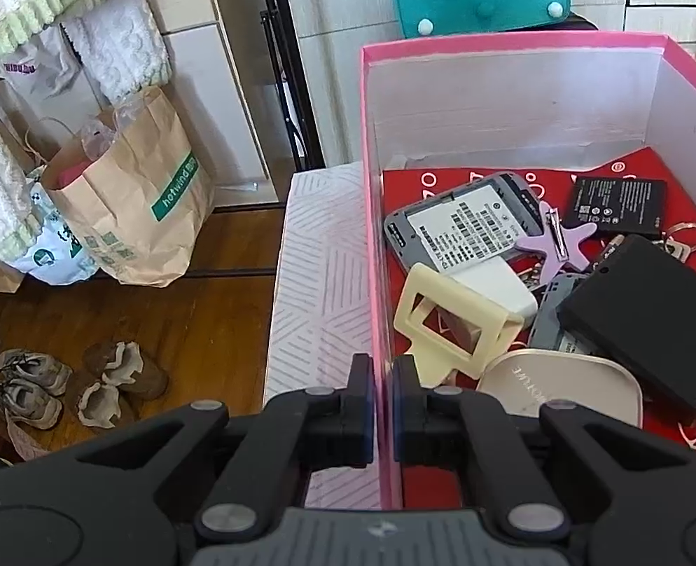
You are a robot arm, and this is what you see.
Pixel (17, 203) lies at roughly 28 in from the camera.
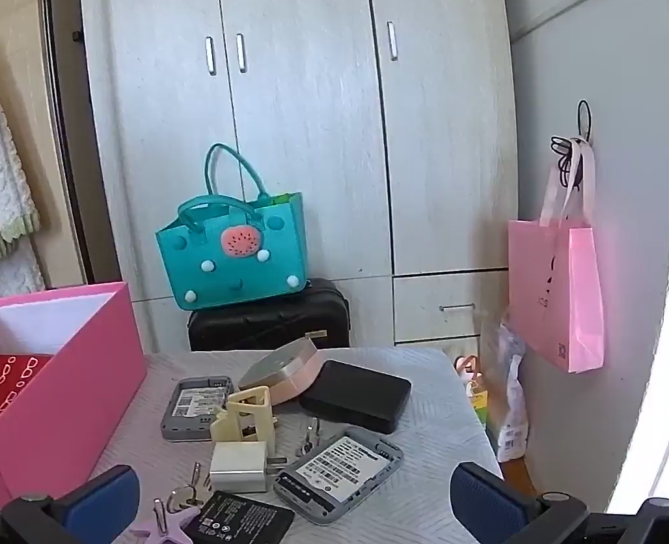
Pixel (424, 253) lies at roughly 49 in from the camera.
